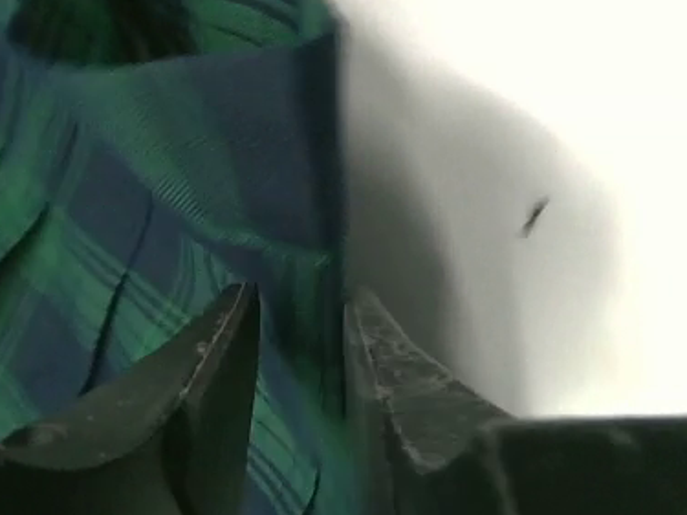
Seen from the camera, the spot at pixel x=484, y=123 lies at a depth of 23.3 cm.
In camera coordinates, the spot at pixel x=636, y=261 has a depth of 21.3 cm.
For the spot at pixel x=354, y=173 versus the spot at pixel x=444, y=438, closer to the camera is the spot at pixel x=444, y=438.
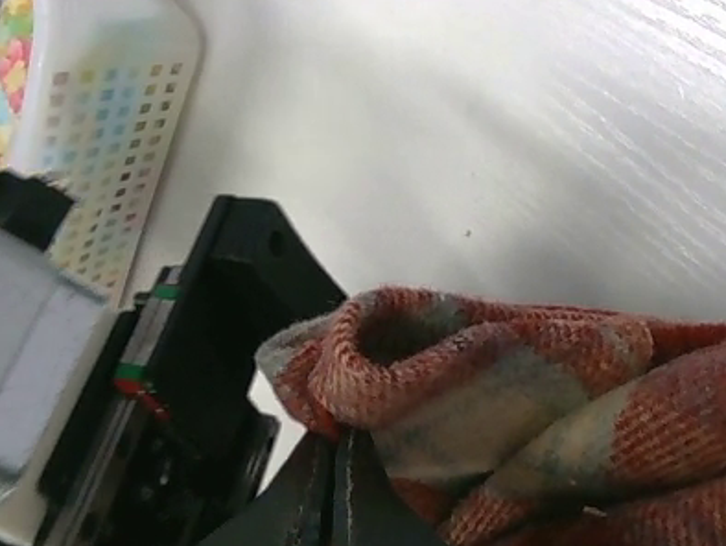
Seen from the camera, the spot at pixel x=148, y=344 lies at a depth of 17.2 cm.
In camera coordinates, the spot at pixel x=229, y=495 has a depth of 20.7 cm.
For the spot at pixel x=299, y=189 versus the spot at pixel x=198, y=261, closer to the camera is the spot at pixel x=198, y=261.
